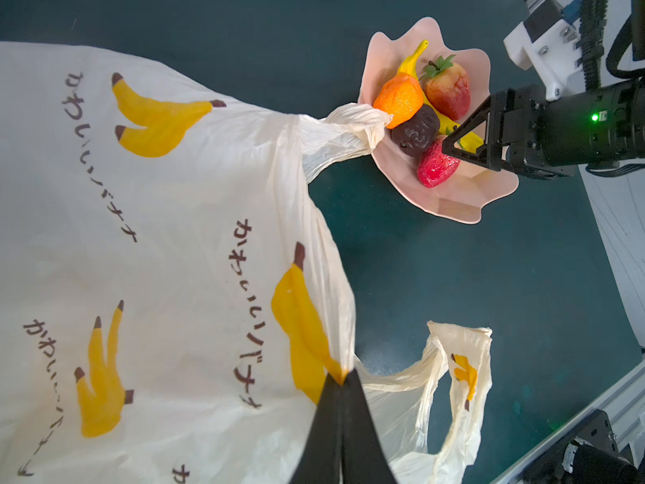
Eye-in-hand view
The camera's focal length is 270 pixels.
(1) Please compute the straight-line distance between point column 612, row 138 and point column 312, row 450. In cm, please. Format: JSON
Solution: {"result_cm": 26.0}
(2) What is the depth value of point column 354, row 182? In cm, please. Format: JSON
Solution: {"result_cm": 34.8}
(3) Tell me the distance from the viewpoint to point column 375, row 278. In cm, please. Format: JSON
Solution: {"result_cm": 33.7}
